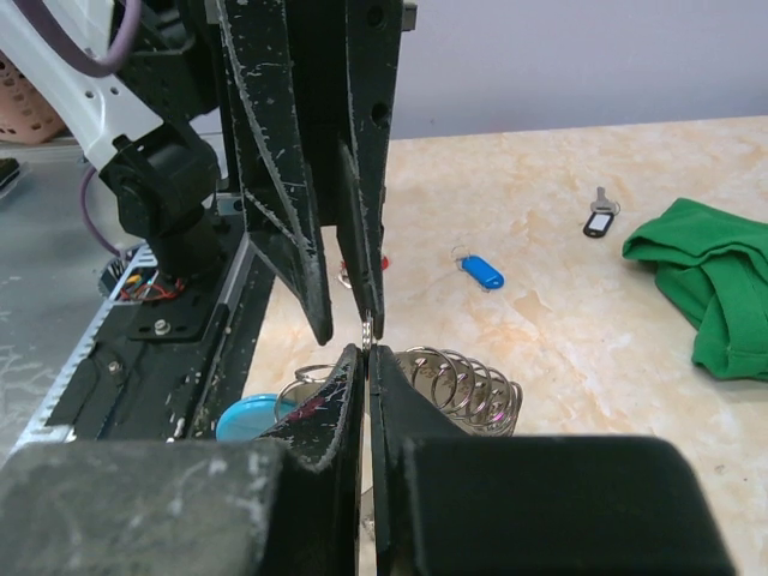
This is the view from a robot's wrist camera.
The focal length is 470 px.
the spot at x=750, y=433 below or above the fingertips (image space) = below
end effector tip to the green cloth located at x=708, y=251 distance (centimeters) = 34.7
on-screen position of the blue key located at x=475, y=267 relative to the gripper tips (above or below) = above
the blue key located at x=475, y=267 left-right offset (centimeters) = right by 9.2
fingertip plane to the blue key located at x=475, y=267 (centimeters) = 22.7
